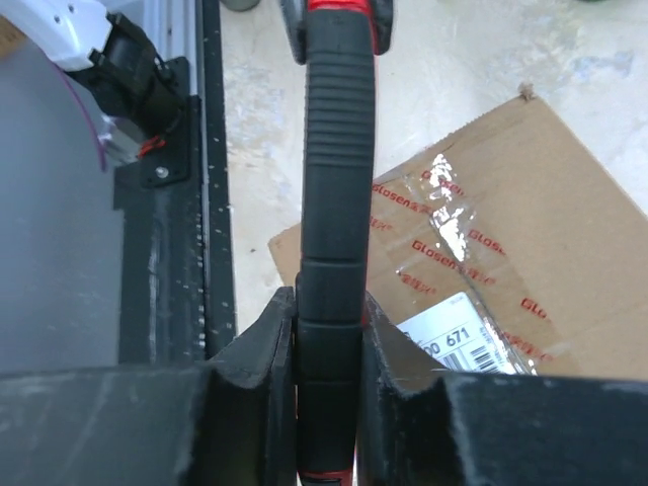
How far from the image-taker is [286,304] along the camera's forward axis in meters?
0.12

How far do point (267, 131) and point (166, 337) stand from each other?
278 mm

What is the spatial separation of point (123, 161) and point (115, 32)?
0.596ft

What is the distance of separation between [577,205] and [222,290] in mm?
366

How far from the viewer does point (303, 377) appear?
3.96 inches

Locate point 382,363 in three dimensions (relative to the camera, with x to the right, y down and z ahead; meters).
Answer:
(0.010, 0.023, 0.081)

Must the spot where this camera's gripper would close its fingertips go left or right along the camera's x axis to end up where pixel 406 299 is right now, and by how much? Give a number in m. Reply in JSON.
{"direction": "right", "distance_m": 0.041}

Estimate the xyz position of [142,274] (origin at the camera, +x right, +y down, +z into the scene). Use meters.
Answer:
(-0.232, 0.031, 0.485)

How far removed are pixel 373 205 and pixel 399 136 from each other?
0.812ft

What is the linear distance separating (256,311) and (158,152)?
26.2 cm

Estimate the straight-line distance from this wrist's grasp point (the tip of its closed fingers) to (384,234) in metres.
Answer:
0.09

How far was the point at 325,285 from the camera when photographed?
9.8 centimetres

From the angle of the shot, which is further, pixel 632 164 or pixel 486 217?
pixel 632 164

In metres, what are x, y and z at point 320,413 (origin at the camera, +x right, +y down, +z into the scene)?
(-0.003, 0.042, 0.102)

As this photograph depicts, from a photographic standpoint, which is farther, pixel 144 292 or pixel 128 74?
pixel 144 292

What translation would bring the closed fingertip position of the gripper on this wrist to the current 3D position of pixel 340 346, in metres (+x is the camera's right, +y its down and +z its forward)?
(0.004, 0.007, -0.049)

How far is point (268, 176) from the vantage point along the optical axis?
48.5cm

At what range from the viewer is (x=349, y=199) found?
0.311 ft

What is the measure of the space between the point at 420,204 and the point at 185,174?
14.65 inches

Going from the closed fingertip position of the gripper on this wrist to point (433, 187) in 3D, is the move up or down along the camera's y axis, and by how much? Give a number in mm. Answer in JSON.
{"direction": "up", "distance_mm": 53}

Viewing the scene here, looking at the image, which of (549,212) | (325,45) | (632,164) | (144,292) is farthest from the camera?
(144,292)

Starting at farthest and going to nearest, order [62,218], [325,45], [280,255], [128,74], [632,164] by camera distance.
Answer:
1. [62,218]
2. [128,74]
3. [632,164]
4. [280,255]
5. [325,45]

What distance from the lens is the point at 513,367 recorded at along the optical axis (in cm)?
19.1

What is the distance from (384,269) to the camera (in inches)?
8.77

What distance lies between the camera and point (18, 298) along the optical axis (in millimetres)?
526

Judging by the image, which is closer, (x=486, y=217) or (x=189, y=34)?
(x=486, y=217)

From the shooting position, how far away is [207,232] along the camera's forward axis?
48.7 centimetres
